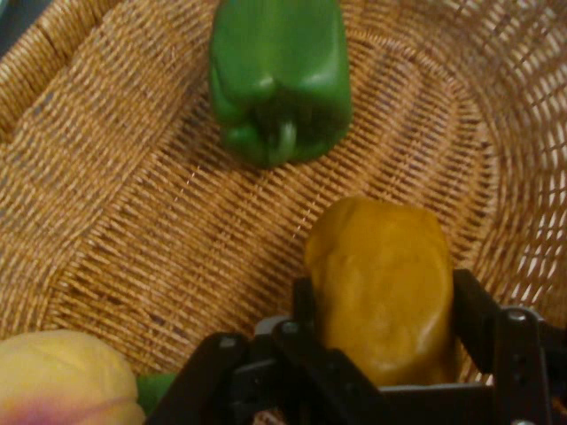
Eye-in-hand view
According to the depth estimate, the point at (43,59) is 23.6 cm from the camera.
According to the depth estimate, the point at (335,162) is 27.8 cm from the camera.
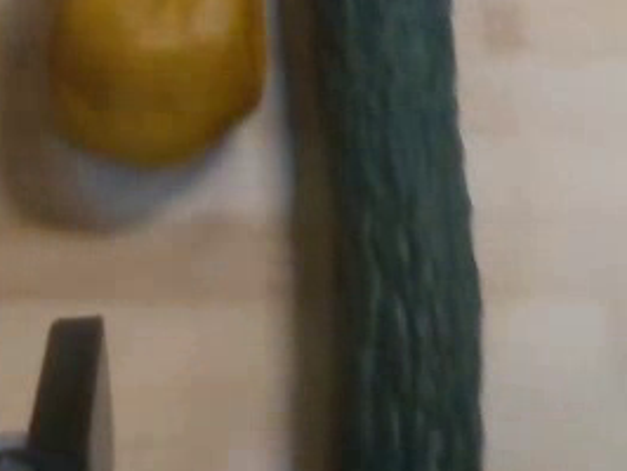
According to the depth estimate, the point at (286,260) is 36.2 cm from the camera.
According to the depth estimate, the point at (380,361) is 32.5 cm from the camera.
